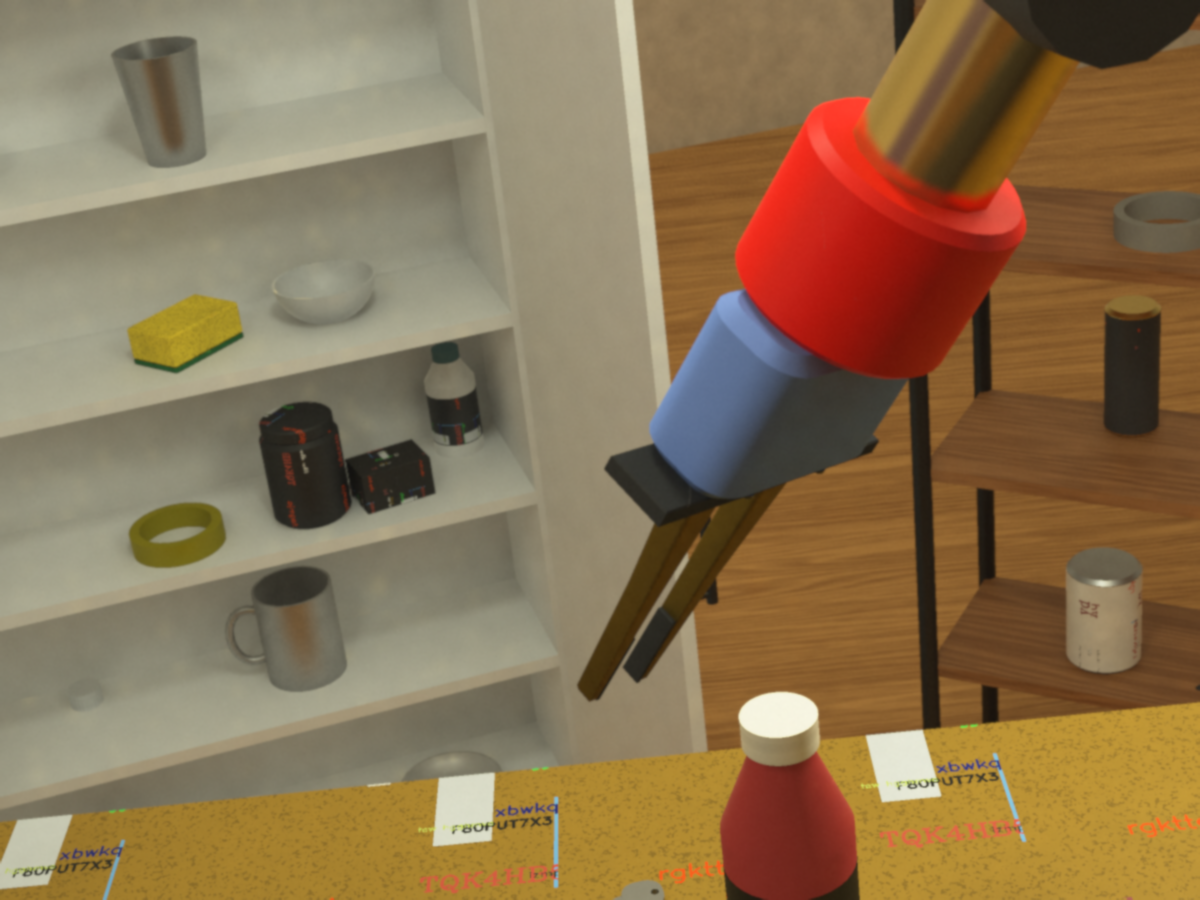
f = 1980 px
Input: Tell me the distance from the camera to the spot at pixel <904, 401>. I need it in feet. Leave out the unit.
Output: 10.4
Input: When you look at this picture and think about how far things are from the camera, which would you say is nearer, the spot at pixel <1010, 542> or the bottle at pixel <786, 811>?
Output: bottle at pixel <786, 811>
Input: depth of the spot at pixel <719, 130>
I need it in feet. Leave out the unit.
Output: 14.6
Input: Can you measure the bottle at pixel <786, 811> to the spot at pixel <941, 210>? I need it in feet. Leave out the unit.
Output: 1.1
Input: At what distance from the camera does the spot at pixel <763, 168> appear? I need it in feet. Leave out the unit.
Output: 13.9
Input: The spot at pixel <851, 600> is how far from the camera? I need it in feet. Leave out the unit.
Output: 8.7
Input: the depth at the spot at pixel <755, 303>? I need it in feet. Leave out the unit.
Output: 1.7
